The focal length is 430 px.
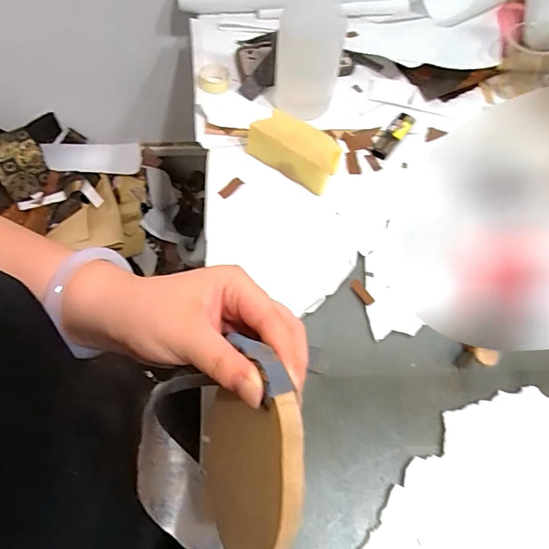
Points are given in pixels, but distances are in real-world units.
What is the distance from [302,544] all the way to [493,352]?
9.71 inches

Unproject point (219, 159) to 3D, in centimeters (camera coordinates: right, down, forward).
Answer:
(-6.9, -14.4, 52.9)

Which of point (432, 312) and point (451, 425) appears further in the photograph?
point (432, 312)

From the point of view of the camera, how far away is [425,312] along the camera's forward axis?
0.445m

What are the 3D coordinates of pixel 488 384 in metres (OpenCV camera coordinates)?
(0.201, 0.102, 0.416)

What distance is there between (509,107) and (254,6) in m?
0.406

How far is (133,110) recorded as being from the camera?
3.091 feet

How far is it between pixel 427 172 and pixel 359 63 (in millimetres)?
212

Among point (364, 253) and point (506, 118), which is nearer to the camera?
point (364, 253)

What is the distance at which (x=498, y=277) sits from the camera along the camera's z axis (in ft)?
1.510

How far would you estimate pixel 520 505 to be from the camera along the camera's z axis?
374 millimetres

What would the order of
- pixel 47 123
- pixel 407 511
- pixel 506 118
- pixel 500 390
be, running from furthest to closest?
pixel 47 123
pixel 506 118
pixel 500 390
pixel 407 511

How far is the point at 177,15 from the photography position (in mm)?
683

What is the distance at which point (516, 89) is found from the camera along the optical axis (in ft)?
1.968

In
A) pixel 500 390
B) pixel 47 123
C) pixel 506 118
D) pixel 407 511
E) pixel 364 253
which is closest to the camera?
pixel 407 511

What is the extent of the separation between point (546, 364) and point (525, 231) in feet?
0.483

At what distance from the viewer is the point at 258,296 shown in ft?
0.871

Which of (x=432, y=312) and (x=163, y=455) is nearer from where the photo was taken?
(x=163, y=455)

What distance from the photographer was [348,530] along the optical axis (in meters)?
0.359

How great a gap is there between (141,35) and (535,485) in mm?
856

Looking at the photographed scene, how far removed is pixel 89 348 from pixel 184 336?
4.78 inches

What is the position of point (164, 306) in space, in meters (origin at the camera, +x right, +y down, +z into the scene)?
(-0.070, 0.020, 0.272)

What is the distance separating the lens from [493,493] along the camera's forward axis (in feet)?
1.233
